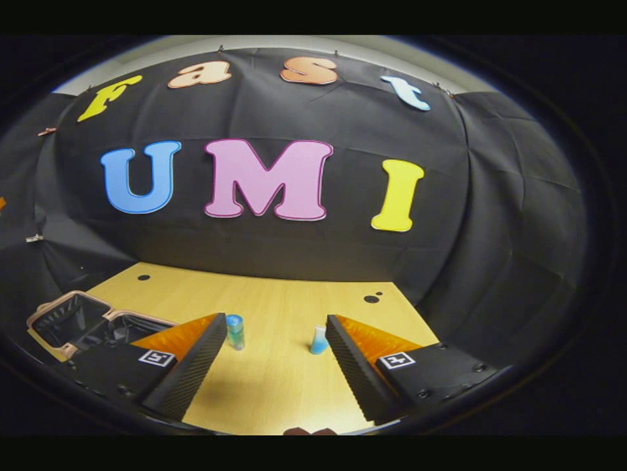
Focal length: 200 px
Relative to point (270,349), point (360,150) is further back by 13.2 centimeters.
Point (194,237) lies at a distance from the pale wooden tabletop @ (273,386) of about 56.4 centimeters.
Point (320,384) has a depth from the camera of 30.6 centimeters.
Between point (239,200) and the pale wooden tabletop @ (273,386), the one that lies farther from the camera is point (239,200).
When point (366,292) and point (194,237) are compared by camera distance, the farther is point (366,292).
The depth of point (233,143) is 46.3 centimeters.
